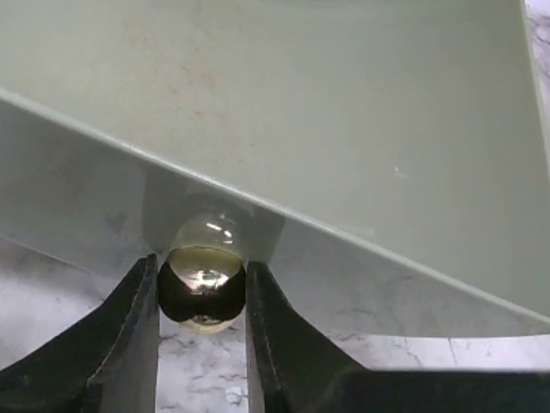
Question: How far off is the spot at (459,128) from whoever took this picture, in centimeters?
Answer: 22.2 centimeters

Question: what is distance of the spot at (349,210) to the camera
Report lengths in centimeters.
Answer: 22.5 centimeters

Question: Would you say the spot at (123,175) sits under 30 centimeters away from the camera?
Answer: Yes

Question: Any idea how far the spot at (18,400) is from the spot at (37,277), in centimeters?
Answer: 13.5 centimeters

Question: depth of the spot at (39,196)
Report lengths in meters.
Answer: 0.135 meters

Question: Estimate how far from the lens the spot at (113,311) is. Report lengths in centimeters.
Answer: 10.5 centimeters

